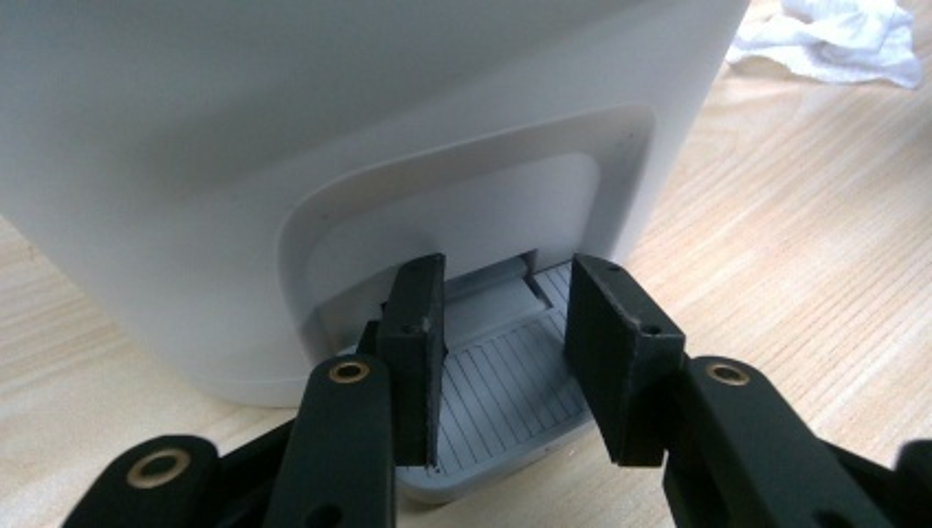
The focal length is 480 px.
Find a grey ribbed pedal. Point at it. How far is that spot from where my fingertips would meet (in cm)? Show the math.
Where the fingertips would meet: pixel (506, 296), depth ~ 11.4 cm
Grey ribbed pedal: pixel (513, 412), depth ~ 9.0 cm
Forward = object depth - fingertip depth = 9.0 - 11.4 = -2.4 cm
Right of the fingertips ~ -0.1 cm
Down from the fingertips ~ 2.1 cm
Straight-line distance = sqrt(forward**2 + right**2 + down**2) = sqrt((-2.4)**2 + (-0.1)**2 + 2.1**2) = 3.2 cm
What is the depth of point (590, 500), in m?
0.110
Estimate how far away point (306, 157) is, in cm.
6.2
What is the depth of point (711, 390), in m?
0.063
